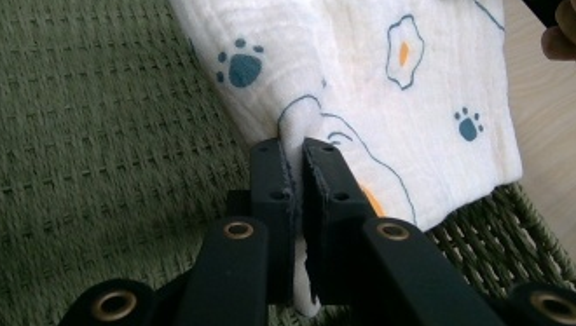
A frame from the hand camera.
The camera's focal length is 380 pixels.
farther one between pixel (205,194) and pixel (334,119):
Pixel (205,194)
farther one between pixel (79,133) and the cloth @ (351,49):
Pixel (79,133)
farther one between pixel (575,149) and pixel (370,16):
Pixel (575,149)
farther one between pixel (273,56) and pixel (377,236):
Pixel (273,56)
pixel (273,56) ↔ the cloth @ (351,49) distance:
5.0 centimetres
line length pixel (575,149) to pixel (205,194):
46.9 centimetres
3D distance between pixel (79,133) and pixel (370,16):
19.6 centimetres
